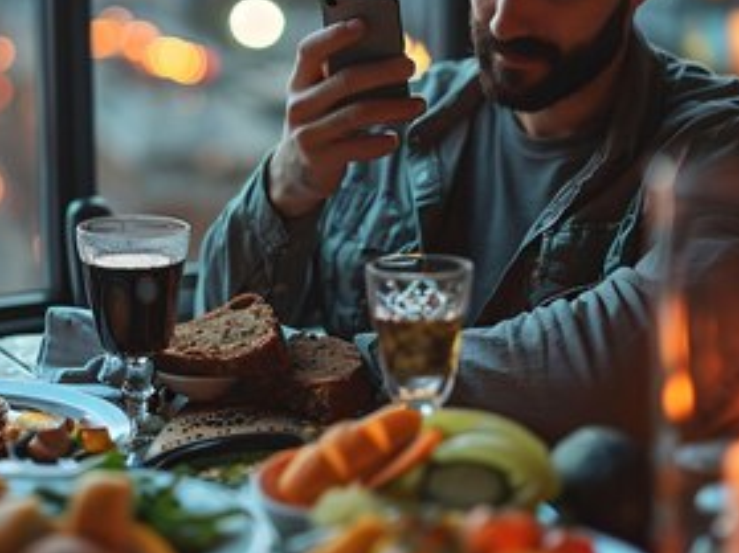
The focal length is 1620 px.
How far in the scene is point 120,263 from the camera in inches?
61.3

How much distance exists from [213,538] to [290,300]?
0.94 meters

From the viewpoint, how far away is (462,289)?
52.9 inches

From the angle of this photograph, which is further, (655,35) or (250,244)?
(655,35)

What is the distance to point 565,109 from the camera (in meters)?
2.11

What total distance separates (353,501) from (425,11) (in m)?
1.66

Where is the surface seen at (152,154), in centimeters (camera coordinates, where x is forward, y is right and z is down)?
(257, -35, -19)

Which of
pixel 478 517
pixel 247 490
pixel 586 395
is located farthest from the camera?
pixel 586 395

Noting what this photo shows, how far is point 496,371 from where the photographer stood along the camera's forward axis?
166 cm

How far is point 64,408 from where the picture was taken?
5.31ft

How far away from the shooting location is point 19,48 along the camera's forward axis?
7.87 ft

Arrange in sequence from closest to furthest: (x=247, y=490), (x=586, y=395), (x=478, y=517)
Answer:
1. (x=478, y=517)
2. (x=247, y=490)
3. (x=586, y=395)

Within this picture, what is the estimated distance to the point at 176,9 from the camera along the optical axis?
2.54 m

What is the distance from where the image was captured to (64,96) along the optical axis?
238 centimetres

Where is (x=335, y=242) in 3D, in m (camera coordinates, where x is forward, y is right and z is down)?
(2.21, -0.05, -0.05)

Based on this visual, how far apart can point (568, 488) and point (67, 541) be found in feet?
1.29

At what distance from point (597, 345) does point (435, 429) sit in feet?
1.53

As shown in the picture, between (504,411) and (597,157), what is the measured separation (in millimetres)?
486

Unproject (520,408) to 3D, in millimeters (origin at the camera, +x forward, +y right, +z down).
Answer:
(1646, 151, 132)

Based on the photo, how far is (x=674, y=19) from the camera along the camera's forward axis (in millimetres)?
3105

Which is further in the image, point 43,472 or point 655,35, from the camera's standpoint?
point 655,35

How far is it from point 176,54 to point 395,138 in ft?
2.35

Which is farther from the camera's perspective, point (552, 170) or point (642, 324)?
point (552, 170)
